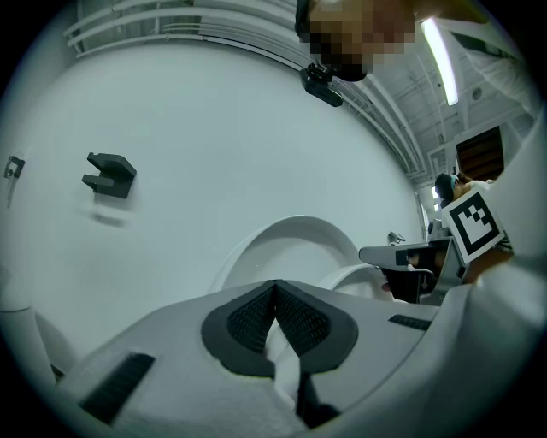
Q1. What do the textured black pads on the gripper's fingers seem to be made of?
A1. They seem to be made of rubber or a soft plastic.

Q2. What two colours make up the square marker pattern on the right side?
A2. Black and white

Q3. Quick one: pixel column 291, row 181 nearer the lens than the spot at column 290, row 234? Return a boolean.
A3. False

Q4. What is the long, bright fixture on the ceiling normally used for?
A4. Lighting the room

